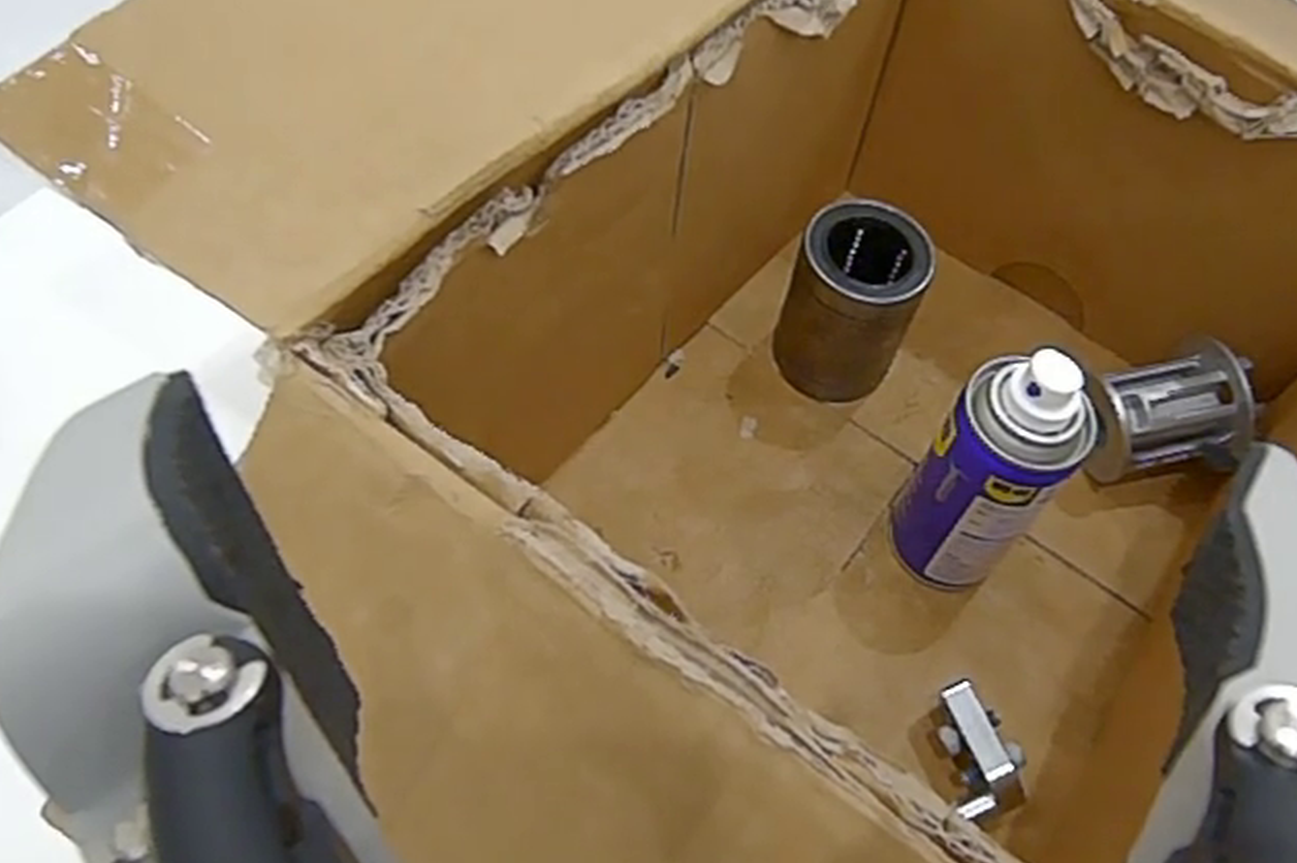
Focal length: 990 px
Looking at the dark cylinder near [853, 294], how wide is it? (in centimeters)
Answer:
About 5 cm across.
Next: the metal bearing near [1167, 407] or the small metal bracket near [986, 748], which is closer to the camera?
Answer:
The closer one is the small metal bracket.
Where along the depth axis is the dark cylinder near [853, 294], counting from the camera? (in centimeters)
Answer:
The depth is 36 cm.
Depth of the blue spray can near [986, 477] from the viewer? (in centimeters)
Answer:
It's 32 cm away.
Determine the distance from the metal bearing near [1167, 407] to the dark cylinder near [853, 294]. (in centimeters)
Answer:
Approximately 14 cm.
